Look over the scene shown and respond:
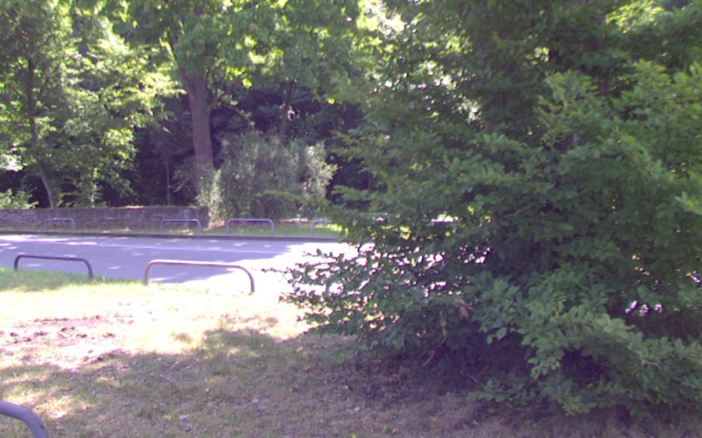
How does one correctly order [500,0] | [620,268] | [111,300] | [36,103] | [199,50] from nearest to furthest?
[620,268] < [500,0] < [111,300] < [199,50] < [36,103]

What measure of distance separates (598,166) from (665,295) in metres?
0.69

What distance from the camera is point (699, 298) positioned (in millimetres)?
4098

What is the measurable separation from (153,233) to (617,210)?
70.1ft

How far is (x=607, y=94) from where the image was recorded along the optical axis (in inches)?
157

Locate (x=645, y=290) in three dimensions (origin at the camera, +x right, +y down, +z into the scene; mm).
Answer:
(1473, 347, 4273)

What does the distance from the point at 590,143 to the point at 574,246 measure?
54 centimetres

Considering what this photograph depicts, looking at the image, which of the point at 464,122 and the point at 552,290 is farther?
the point at 464,122

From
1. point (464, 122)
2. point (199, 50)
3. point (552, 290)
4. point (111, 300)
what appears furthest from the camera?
point (199, 50)

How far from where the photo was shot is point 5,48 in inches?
1138

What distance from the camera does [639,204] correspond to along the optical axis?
415 centimetres

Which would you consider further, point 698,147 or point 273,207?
point 273,207

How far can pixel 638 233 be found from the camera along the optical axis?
4267mm

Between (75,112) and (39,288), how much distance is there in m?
21.1

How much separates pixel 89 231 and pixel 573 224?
25153mm

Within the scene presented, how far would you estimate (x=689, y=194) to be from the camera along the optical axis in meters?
3.88

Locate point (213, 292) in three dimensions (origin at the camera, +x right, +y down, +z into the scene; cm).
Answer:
(-179, 92, 993)

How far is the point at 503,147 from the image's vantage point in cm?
473

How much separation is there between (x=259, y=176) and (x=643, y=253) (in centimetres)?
2266

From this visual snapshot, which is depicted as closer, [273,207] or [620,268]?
[620,268]

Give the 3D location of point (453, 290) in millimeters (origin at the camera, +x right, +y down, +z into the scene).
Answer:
(591, 413, 4852)

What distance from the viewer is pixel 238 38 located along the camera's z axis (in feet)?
78.7

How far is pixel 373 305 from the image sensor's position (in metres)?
8.04
